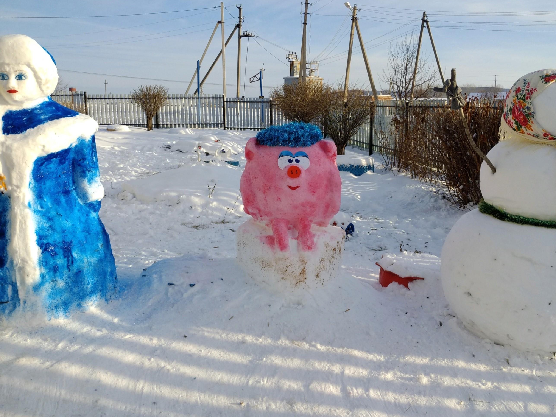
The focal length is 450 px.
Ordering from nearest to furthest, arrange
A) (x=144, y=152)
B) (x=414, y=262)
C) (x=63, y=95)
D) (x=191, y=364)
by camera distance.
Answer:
(x=191, y=364)
(x=414, y=262)
(x=144, y=152)
(x=63, y=95)

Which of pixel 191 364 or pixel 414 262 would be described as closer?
pixel 191 364

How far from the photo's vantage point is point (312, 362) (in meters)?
2.48

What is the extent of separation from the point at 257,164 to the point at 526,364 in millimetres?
1954

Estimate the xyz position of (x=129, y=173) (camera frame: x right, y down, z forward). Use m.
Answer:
(-2.79, -0.66, 8.54)

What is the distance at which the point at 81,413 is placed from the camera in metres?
2.16

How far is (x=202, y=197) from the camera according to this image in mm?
6285

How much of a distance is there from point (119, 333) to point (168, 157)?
833cm

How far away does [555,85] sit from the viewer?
2307 millimetres

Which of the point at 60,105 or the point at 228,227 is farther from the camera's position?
the point at 228,227

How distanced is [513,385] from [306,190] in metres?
1.57

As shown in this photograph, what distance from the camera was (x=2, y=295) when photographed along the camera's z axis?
260 centimetres

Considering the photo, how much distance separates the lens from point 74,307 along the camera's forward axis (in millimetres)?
2752

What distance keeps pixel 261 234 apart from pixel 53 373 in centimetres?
142

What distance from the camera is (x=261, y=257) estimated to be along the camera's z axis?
9.85 ft

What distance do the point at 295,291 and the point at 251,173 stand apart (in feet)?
2.72

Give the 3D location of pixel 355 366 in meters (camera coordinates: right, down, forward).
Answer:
(0.43, 0.87, 2.45)

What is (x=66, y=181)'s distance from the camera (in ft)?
8.95

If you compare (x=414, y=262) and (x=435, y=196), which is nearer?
(x=414, y=262)

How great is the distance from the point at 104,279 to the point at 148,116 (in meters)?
16.4

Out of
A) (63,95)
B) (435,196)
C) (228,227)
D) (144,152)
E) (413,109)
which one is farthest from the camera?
(63,95)

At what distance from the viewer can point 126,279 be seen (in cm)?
335

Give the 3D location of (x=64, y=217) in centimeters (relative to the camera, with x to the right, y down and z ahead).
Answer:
(-125, 5, 269)
